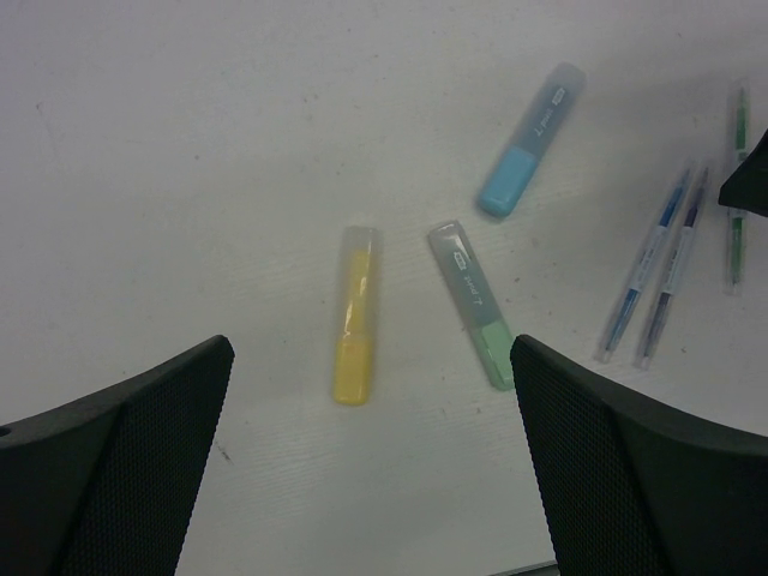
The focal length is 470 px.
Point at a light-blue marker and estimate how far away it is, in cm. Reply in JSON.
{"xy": [502, 191], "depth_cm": 30.7}
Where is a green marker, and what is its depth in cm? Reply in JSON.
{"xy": [460, 267], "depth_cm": 31.6}
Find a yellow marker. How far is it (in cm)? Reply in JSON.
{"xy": [353, 375], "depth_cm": 30.2}
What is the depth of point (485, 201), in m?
0.309
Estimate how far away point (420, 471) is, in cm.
31.2
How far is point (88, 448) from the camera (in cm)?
8.1
